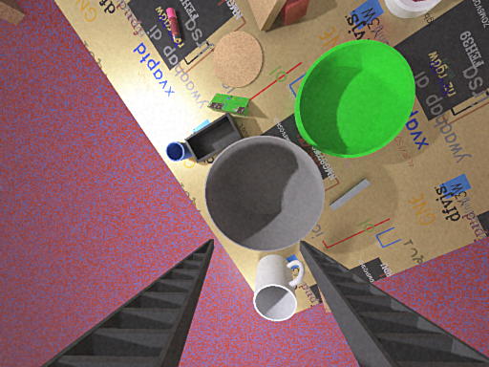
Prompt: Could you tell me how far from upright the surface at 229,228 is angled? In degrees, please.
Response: 3°

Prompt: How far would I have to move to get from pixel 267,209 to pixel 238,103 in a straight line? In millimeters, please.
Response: 218 mm

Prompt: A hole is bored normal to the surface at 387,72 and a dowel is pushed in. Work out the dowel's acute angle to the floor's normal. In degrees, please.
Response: 85°

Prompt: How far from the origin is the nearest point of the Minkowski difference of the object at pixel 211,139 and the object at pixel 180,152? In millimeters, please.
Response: 8 mm

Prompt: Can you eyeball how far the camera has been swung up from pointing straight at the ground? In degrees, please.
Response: 14°

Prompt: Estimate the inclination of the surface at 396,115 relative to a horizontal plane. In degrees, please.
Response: 87°

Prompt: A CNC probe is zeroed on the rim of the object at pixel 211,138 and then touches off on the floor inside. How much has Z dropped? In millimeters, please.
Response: 45 mm

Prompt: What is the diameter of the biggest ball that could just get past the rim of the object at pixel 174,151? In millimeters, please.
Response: 33 mm

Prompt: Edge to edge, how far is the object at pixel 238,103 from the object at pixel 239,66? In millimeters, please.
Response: 14 mm

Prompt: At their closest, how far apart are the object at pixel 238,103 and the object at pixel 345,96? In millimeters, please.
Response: 86 mm

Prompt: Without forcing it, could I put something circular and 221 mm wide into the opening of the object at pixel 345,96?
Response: no

